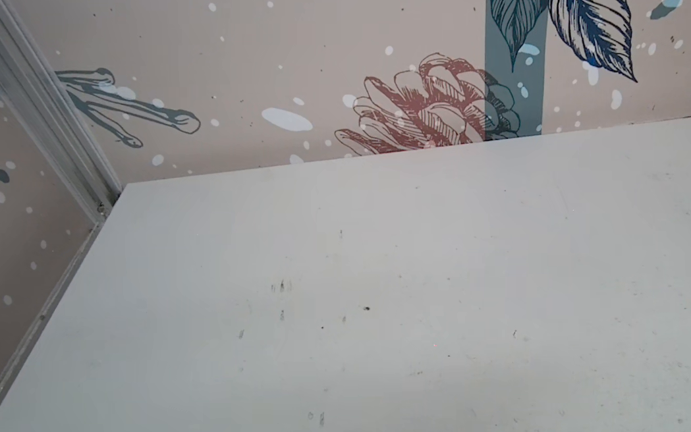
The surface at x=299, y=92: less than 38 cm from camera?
No.
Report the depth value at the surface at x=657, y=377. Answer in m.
Roughly 0.325 m.
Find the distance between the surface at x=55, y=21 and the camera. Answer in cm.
Roughly 59.7 cm.
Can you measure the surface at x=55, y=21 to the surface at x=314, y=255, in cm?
Roughly 38.7 cm.
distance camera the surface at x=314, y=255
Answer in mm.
Roughly 515 mm.
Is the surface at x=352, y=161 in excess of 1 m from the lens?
No.
